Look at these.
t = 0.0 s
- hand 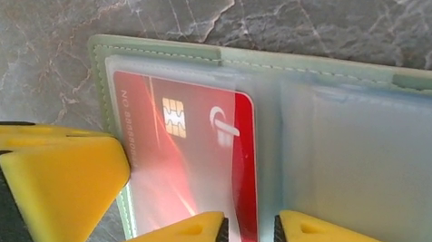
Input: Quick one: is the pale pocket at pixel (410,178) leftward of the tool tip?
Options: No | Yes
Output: No
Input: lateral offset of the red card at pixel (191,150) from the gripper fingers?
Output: Left by 1.7 cm.
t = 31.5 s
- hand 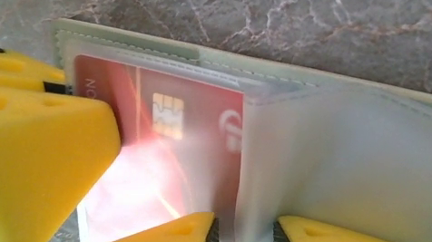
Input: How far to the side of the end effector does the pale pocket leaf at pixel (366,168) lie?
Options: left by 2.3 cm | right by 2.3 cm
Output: right by 2.3 cm
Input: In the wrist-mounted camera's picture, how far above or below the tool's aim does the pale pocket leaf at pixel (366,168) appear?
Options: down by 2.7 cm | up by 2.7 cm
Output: up by 2.7 cm
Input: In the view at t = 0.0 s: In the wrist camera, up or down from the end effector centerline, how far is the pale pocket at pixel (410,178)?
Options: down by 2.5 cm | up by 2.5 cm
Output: up by 2.5 cm
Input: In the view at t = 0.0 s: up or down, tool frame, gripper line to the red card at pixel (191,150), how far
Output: Up by 1.3 cm.
